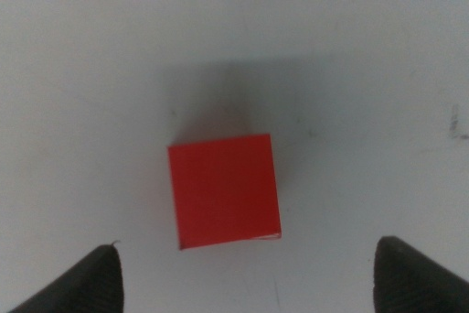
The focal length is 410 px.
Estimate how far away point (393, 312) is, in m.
0.106
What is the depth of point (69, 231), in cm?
23.5
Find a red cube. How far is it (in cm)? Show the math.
Location: (224, 191)
Endpoints: (173, 197), (276, 184)
Apparent size = √((276 - 173)² + (197 - 184)²) = 104 px
Actual size ≈ 5.0 cm
Depth = focal length · actual size / apparent size = 410 · 5.0 / 104 = 19.7 cm
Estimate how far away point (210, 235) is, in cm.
19.4
